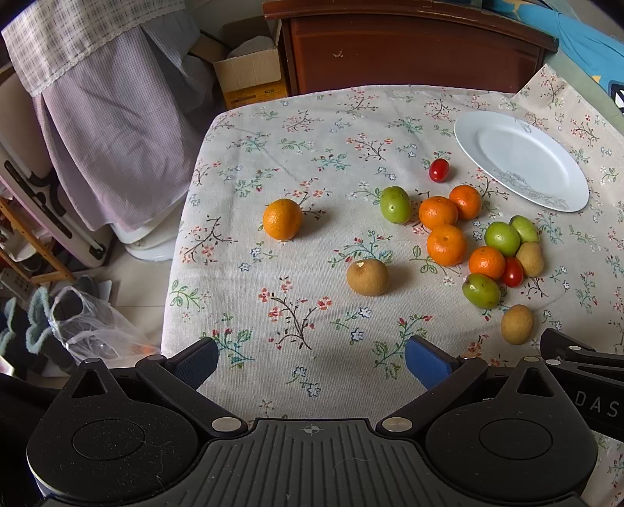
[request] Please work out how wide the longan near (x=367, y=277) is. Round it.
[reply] Around 0.03 meters.
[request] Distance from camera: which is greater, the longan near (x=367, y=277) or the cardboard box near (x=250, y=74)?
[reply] The cardboard box.
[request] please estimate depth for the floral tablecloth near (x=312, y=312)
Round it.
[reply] Around 0.21 meters.
